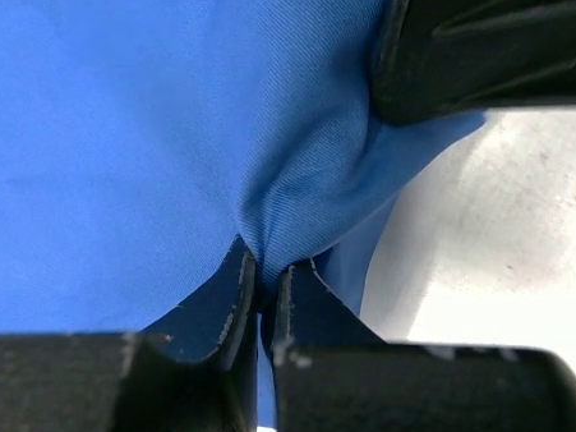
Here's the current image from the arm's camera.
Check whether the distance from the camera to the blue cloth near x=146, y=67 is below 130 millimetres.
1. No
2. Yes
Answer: 1
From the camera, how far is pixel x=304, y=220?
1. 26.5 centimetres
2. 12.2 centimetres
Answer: 2
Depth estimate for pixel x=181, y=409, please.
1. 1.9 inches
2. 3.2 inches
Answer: 1
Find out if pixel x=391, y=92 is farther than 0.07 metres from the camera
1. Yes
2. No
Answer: 1
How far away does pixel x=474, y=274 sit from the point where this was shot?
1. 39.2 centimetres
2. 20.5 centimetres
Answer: 2
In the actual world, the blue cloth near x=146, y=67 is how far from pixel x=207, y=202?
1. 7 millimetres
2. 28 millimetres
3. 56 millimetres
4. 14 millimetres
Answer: 3
